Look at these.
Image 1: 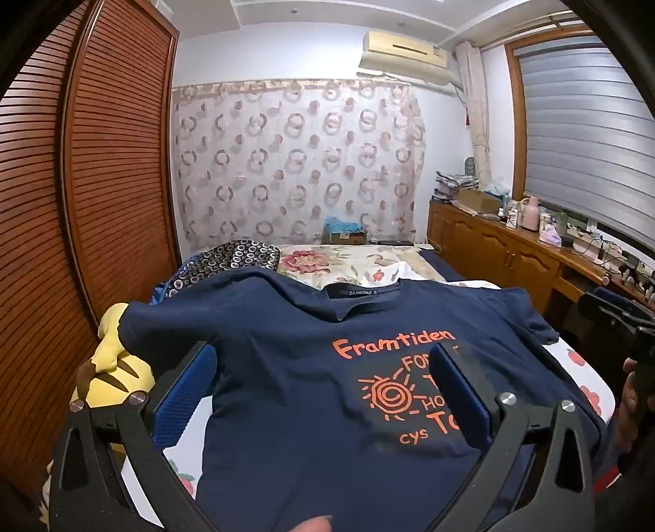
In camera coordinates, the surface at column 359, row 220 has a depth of 223.1 centimetres.
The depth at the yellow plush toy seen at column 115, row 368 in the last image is 35.0 centimetres.
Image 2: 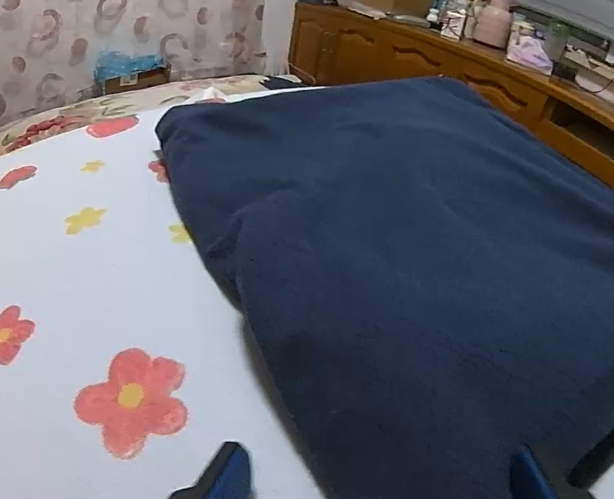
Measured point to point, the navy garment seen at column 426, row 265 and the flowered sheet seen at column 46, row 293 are 17.2 centimetres apart.
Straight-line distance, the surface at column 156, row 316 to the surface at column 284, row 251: 6.1 centimetres.
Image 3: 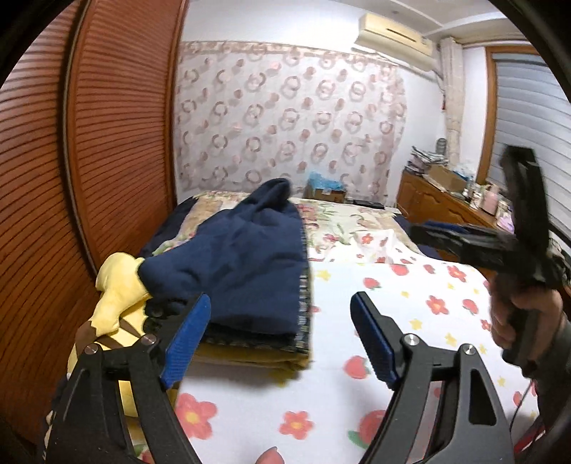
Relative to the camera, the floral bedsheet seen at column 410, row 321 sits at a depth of 28.9 centimetres.
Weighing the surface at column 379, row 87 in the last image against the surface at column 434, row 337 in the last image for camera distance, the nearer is the surface at column 434, row 337 in the last image.
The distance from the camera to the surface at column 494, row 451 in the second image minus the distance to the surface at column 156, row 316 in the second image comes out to -7.1 centimetres.
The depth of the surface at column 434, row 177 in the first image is 214.1 centimetres.
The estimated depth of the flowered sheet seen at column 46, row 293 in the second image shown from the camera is 17.7 centimetres.
